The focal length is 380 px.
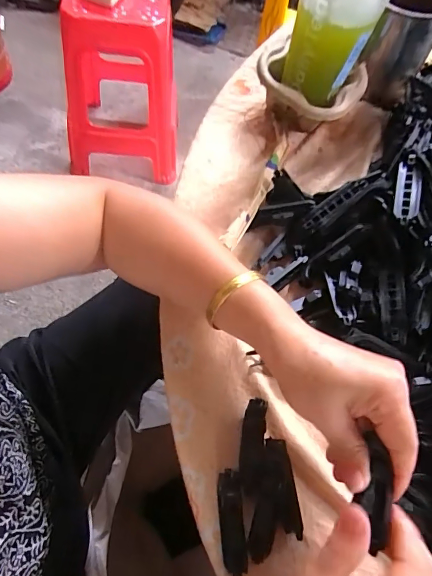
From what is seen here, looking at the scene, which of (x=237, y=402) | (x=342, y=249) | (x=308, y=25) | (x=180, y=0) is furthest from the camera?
(x=180, y=0)

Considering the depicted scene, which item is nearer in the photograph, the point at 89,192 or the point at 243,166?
the point at 89,192

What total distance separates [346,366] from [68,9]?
1180 mm

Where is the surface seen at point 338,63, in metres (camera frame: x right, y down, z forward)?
(0.115, -0.206, 0.431)

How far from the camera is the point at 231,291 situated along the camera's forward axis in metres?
0.283

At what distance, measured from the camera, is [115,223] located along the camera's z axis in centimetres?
31.6

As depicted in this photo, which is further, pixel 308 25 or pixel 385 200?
pixel 308 25

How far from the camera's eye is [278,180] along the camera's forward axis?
408 millimetres

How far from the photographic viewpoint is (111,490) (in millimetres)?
498

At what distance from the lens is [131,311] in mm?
515

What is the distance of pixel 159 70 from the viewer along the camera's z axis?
1236 millimetres

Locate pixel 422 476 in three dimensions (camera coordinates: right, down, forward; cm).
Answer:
(15.9, 14.9, 28.3)

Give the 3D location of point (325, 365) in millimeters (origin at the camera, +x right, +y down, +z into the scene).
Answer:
(67, 52, 235)

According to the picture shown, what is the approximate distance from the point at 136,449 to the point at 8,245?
72.2cm

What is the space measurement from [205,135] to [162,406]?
368 millimetres

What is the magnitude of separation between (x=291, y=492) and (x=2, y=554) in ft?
0.768

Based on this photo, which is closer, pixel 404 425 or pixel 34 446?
pixel 404 425

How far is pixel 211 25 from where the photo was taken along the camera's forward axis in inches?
75.63

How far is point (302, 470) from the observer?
0.953ft

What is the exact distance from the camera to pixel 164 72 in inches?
49.99

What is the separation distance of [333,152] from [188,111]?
4.860ft

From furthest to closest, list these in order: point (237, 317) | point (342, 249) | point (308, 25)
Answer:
1. point (308, 25)
2. point (342, 249)
3. point (237, 317)

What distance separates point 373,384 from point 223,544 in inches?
6.18
